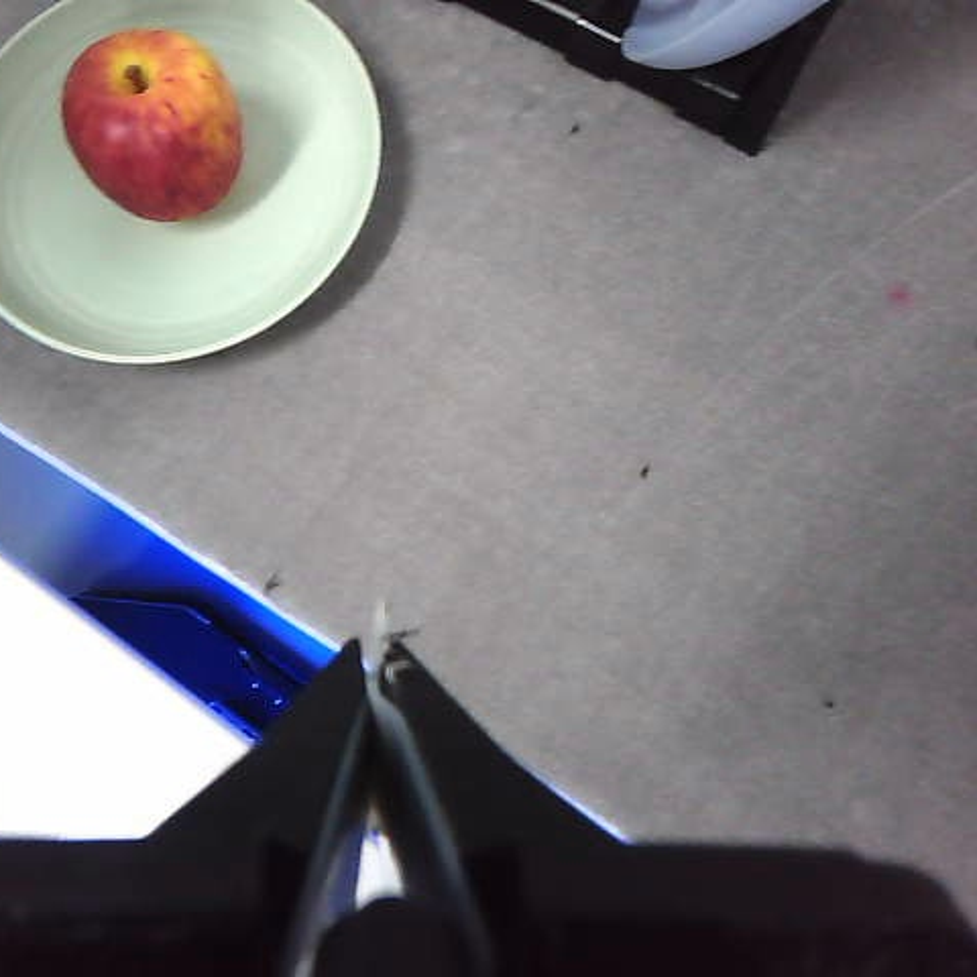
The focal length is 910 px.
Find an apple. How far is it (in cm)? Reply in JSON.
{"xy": [149, 106], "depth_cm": 36.4}
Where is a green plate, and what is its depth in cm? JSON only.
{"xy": [104, 283], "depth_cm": 41.9}
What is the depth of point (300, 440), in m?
0.399
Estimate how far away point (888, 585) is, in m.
0.364
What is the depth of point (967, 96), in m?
0.411
